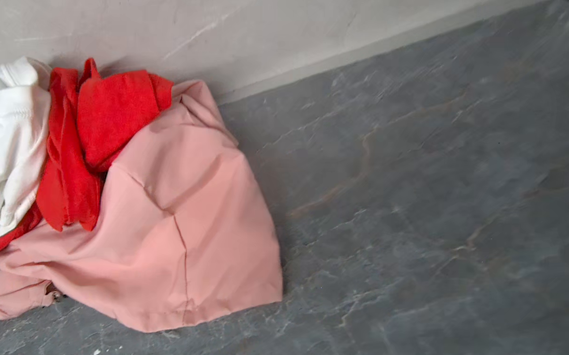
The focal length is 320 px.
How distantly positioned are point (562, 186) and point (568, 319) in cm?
9.2

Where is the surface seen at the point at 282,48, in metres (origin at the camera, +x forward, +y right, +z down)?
(0.402, -0.007, -0.145)

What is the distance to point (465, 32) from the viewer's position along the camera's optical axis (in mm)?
385

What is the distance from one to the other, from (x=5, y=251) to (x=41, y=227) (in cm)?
5.7

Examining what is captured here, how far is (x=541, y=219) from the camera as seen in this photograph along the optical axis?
27.1 cm

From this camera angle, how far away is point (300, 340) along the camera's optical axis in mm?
243

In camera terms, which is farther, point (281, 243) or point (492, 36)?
point (492, 36)

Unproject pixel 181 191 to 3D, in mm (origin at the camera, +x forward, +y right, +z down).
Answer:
(256, -88, 11)

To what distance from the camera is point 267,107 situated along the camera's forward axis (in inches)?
14.97

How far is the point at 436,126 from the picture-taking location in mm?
328

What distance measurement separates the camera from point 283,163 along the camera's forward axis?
33.4 centimetres

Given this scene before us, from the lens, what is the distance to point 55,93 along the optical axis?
0.283m

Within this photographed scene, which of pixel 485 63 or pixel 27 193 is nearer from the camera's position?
pixel 27 193

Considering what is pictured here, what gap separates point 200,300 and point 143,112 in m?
0.155

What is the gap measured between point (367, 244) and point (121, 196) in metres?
0.202

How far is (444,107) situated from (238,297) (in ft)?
0.819

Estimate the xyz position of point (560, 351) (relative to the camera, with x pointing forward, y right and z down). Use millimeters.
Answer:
(227, 160, 99)

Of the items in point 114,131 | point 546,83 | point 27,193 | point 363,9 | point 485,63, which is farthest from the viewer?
point 363,9

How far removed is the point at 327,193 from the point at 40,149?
10.59 inches

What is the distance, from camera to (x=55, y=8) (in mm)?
308

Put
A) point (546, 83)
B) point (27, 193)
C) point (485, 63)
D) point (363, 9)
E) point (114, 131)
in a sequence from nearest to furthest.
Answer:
point (114, 131)
point (27, 193)
point (546, 83)
point (485, 63)
point (363, 9)

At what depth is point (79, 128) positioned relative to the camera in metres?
0.243
